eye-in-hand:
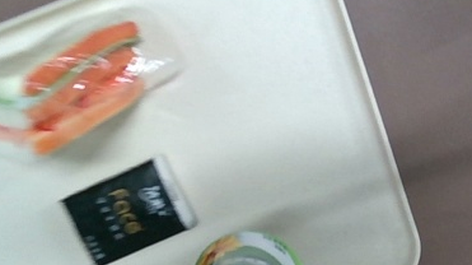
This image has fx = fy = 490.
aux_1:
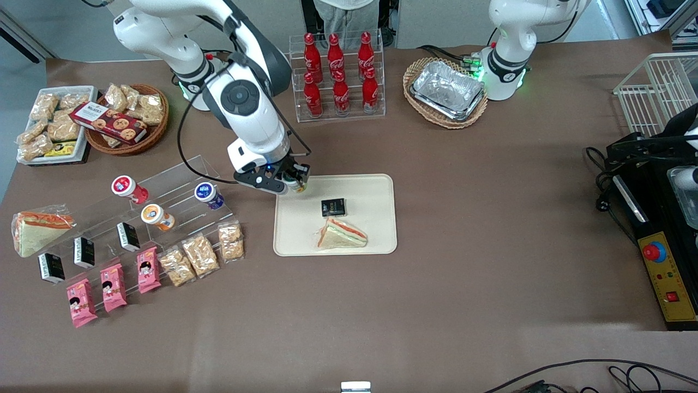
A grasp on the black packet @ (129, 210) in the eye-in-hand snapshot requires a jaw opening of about 2.7 in.
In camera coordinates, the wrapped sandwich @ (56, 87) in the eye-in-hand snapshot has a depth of 10.3 in.
